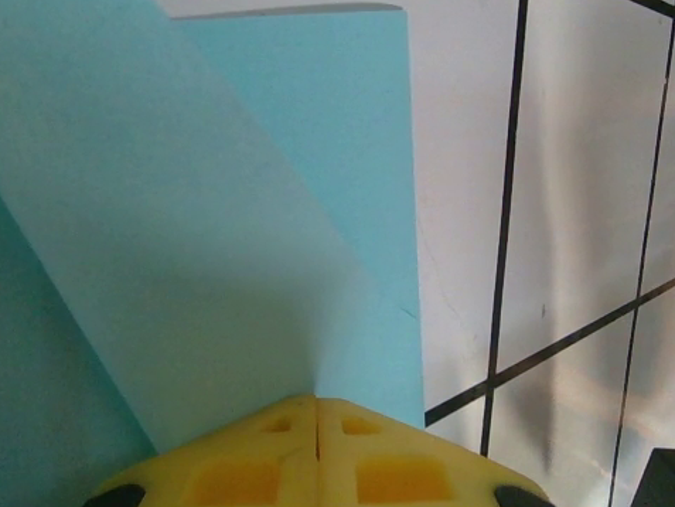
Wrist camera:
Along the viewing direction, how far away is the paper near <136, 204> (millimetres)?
Approximately 66 mm.

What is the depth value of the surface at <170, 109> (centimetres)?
About 6.6 cm from the camera.

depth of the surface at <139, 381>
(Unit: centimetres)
I'd say 7.1 cm.

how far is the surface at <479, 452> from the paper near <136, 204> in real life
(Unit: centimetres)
Straight line: 11.2 cm.

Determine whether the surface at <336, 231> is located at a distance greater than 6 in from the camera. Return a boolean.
false

